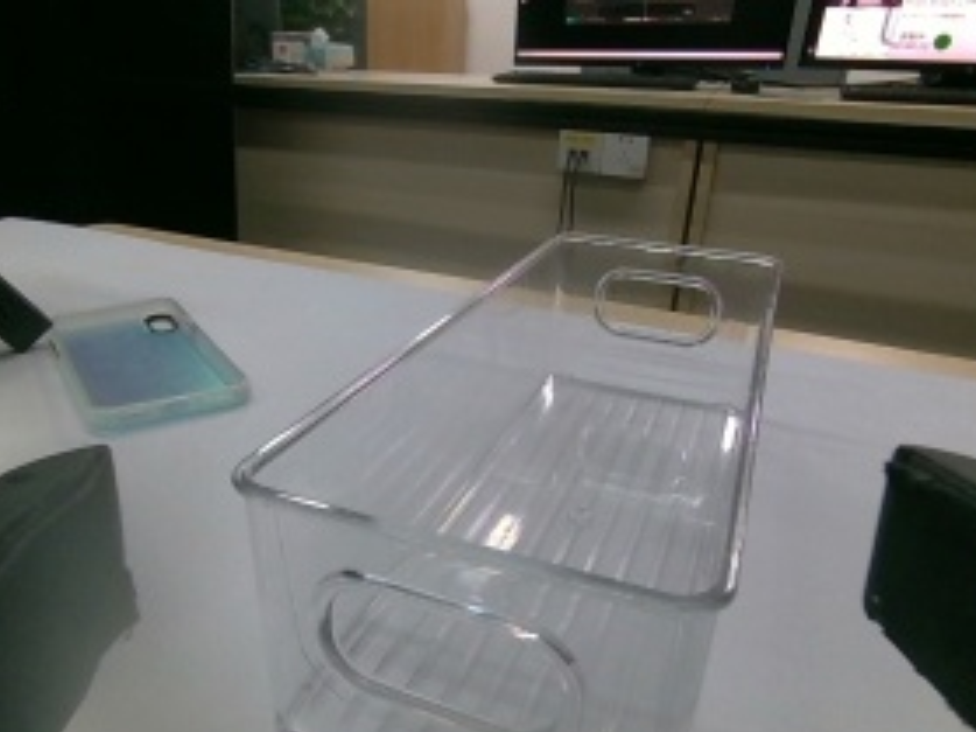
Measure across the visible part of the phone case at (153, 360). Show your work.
Physical size ≈ 7.4 cm
Edges: (68, 379), (215, 347)
Size in the image = sqrt((215 - 68)^2 + (379 - 347)^2) = 150 px
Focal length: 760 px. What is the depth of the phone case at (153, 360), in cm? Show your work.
Distance from the camera = focal length * physical size / size in the image = 760 * 7.4 / 150 = 37.5 cm
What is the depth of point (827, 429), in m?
0.341
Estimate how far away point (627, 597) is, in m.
0.125
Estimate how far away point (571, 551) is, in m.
0.260
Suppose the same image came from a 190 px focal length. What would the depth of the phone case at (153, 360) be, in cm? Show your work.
Distance from the camera = focal length * physical size / size in the image = 190 * 7.4 / 150 = 9.4 cm
